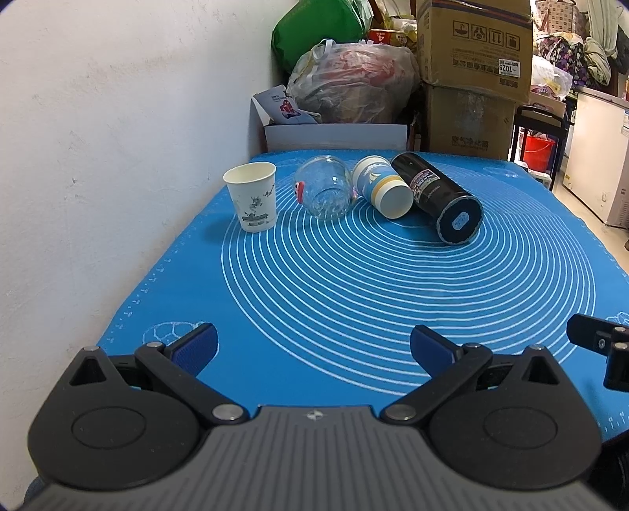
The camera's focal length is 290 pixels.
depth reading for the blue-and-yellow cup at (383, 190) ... 36.8 centimetres.
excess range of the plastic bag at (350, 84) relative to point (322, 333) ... 41.4 centimetres.
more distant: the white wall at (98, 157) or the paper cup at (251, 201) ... The paper cup.
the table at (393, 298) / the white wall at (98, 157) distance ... 36.0 centimetres.
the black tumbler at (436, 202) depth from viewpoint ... 32.9 centimetres.
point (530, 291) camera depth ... 26.1 centimetres.
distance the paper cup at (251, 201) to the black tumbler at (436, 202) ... 22.8 centimetres.
